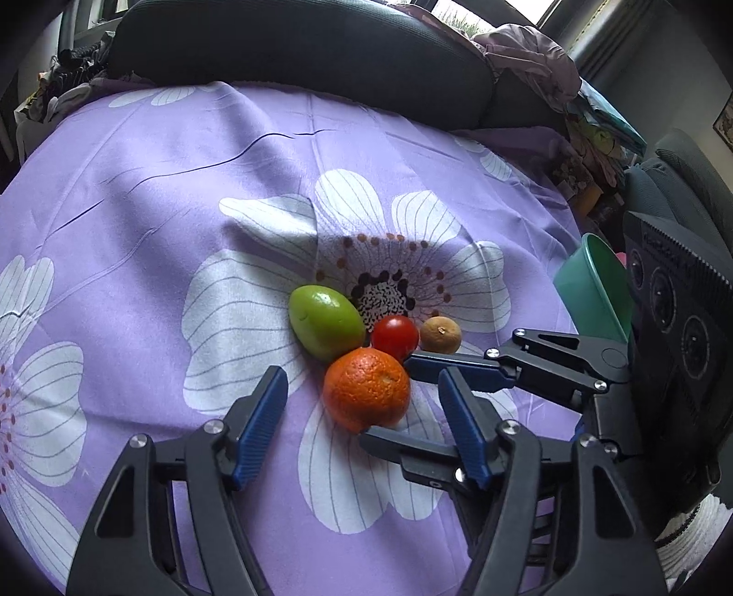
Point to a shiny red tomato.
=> (x=395, y=337)
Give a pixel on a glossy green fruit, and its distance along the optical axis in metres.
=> (x=325, y=321), 0.133 m
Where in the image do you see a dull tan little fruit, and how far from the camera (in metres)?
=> (x=441, y=335), 0.165 m
